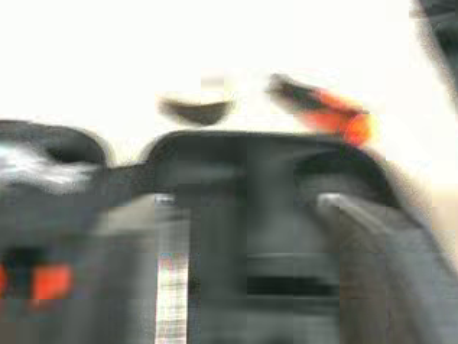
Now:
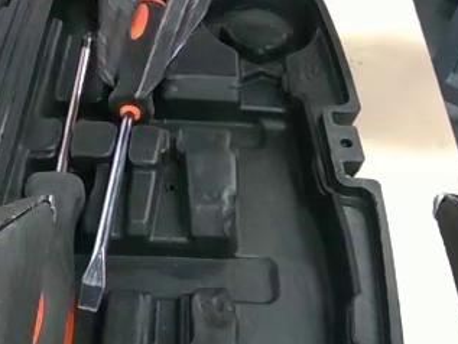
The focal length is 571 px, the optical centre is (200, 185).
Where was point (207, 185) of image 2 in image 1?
out of view
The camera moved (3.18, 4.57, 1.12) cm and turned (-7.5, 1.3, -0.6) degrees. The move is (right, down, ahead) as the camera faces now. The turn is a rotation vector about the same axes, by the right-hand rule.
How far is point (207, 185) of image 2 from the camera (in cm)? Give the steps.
Match in image 1: out of view, so can't triangulate
Depth by eye ≈ 21.6 cm
